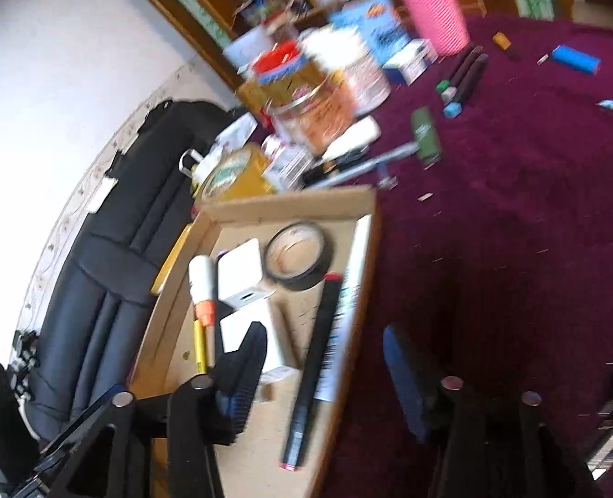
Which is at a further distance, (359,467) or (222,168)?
(222,168)

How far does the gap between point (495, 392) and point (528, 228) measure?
4.46 inches

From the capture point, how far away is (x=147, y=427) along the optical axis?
62 mm

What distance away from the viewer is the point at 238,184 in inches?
11.81

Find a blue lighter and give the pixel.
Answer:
(575, 59)

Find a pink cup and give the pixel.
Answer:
[433, 16]

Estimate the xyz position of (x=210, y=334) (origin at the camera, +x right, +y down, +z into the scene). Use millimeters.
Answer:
(-91, 79, 245)

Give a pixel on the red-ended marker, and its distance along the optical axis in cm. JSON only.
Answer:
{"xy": [312, 369], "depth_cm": 17.4}

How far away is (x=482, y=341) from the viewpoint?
0.136m

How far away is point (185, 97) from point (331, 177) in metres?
1.558

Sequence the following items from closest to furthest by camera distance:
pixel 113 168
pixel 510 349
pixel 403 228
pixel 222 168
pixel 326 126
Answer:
pixel 510 349, pixel 403 228, pixel 326 126, pixel 222 168, pixel 113 168

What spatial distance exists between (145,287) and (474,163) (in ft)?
3.621

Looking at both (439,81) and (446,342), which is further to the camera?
(439,81)

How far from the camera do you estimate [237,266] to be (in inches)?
9.52

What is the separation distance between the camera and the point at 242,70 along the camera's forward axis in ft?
1.156

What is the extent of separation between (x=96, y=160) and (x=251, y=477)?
1.446 metres

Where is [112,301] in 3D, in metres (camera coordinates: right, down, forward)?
(-0.759, 0.196, 0.886)

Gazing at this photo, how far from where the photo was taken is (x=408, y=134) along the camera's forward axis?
10.42 inches

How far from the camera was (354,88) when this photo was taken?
29.8 centimetres

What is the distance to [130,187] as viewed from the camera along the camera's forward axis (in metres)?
1.003
